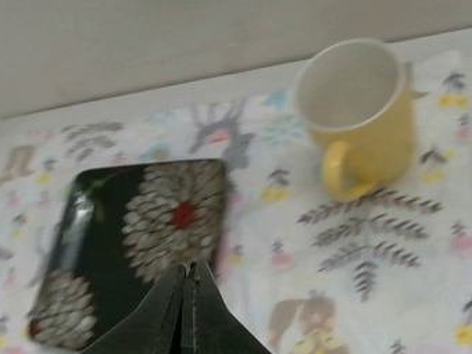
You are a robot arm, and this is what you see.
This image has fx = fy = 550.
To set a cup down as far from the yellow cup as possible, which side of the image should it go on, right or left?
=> left
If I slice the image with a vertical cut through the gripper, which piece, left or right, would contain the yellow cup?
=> right
